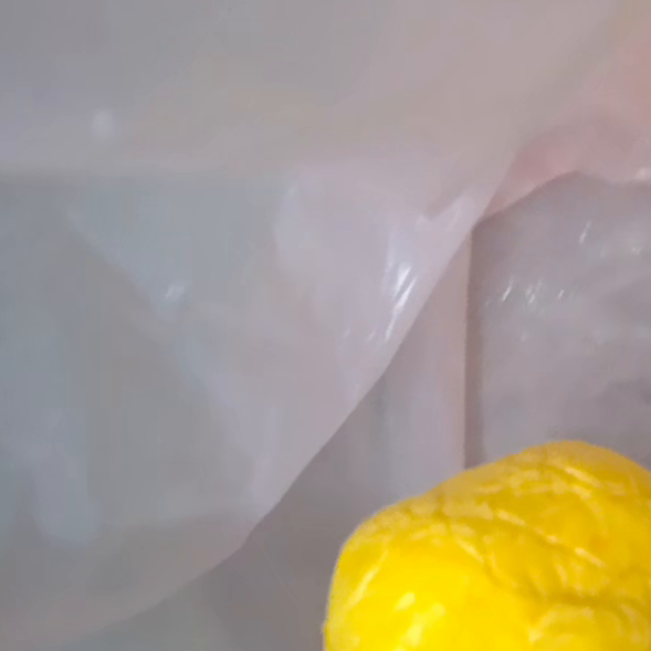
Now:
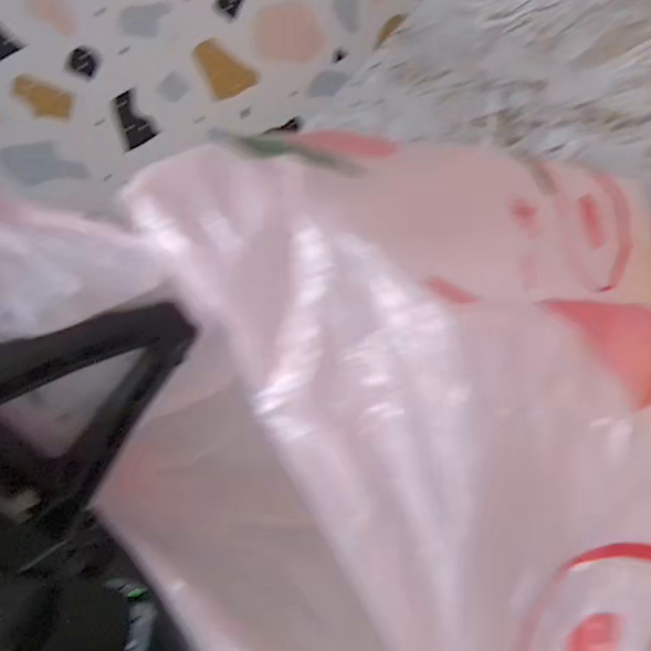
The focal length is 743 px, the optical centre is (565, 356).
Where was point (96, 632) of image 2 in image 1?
out of view
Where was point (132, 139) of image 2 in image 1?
out of view
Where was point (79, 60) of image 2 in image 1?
out of view
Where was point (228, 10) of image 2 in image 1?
out of view
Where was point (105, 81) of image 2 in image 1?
out of view
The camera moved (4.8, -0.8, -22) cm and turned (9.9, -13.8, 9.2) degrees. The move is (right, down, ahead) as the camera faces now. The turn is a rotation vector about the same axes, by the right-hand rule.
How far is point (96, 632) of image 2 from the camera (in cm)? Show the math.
In image 1: out of view, so can't triangulate
Depth ≈ 42.4 cm
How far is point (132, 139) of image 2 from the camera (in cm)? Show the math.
In image 1: out of view, so can't triangulate
Depth ≈ 62.1 cm
